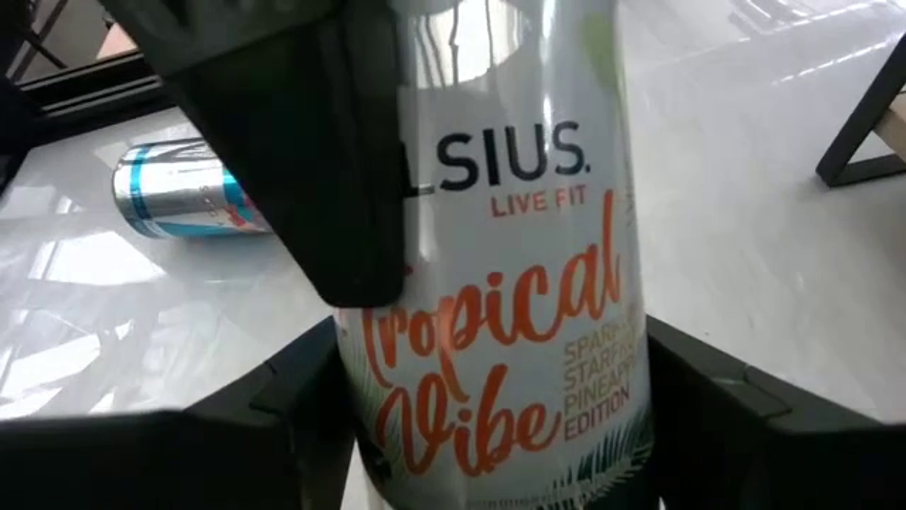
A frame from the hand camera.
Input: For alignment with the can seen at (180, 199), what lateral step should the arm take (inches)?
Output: 5.6in left
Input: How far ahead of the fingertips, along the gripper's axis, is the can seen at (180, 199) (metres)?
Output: 0.122m
